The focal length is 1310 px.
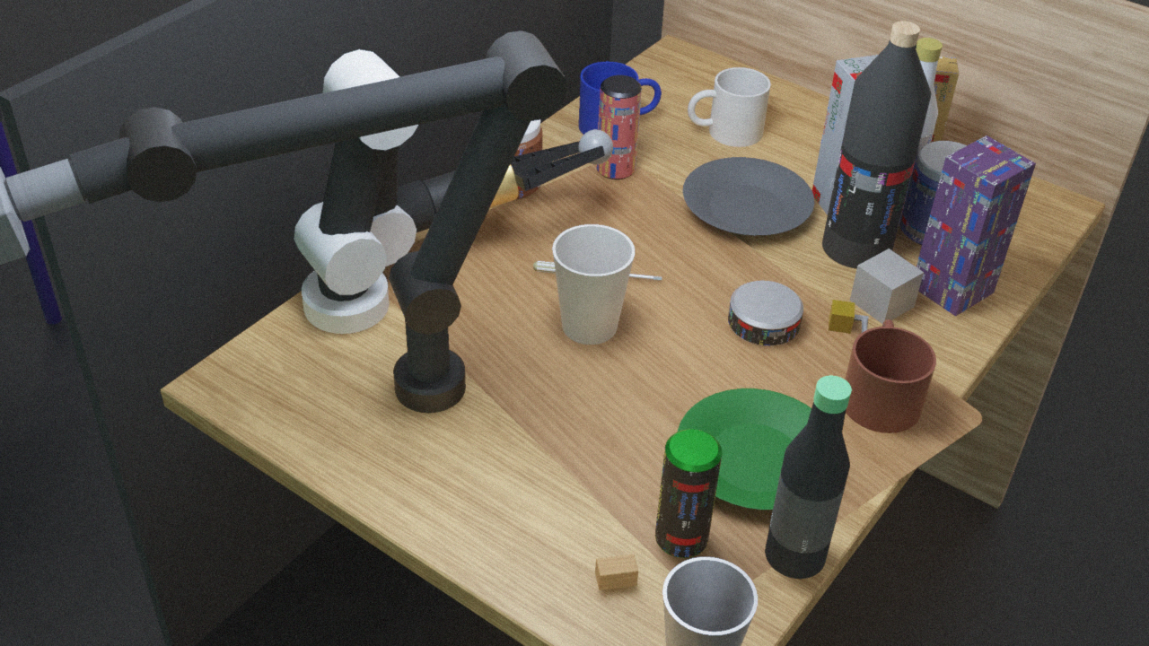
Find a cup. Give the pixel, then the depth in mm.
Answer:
[588,292], 1437 mm

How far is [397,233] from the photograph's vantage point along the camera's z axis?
59.69 inches

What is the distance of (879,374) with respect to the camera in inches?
57.98

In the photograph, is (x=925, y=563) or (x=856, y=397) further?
(x=925, y=563)

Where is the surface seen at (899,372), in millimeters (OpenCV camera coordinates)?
(364, 56, 1460)

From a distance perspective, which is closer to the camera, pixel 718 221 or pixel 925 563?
pixel 718 221

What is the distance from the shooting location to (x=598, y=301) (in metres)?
1.447

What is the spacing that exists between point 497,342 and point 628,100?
379mm

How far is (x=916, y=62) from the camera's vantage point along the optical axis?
4.795ft

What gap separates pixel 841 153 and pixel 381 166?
0.549m

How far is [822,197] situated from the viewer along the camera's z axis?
67.14 inches

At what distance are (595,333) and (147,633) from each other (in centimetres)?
89.8

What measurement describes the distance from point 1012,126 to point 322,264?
95.0 centimetres

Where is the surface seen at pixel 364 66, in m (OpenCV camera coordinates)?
(-0.218, -0.267, 1.360)

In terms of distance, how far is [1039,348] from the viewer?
193.0 centimetres

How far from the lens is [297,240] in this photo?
1.478 m

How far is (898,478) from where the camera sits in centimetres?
136.5

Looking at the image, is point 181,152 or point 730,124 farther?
point 730,124

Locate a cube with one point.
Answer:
[841, 316]
